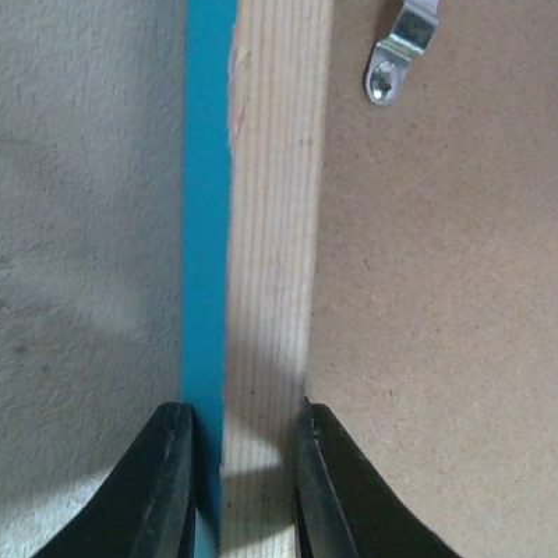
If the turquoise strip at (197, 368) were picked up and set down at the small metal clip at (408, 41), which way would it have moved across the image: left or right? right
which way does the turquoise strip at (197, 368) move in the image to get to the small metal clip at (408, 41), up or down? up
